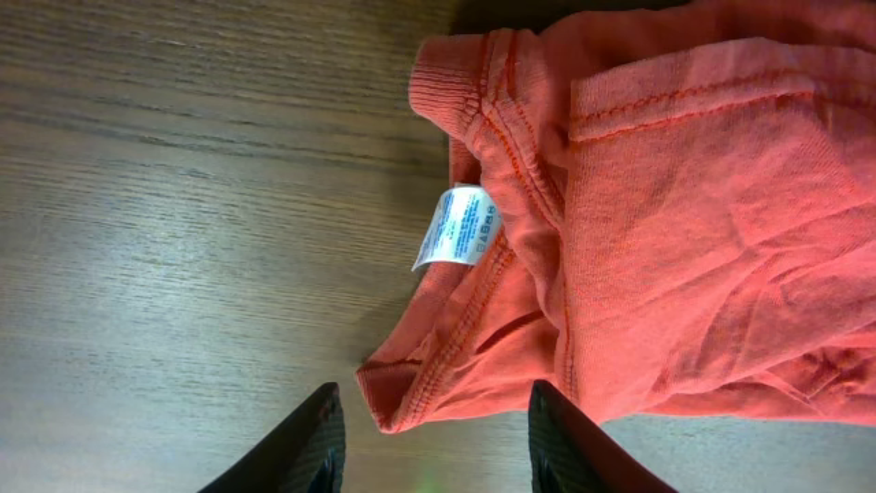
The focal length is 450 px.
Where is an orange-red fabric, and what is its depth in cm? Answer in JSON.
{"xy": [661, 130], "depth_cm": 10.5}
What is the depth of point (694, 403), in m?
0.200
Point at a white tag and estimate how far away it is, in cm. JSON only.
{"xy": [467, 219], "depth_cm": 15.4}
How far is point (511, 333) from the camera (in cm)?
17.5
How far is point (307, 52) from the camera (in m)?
0.133
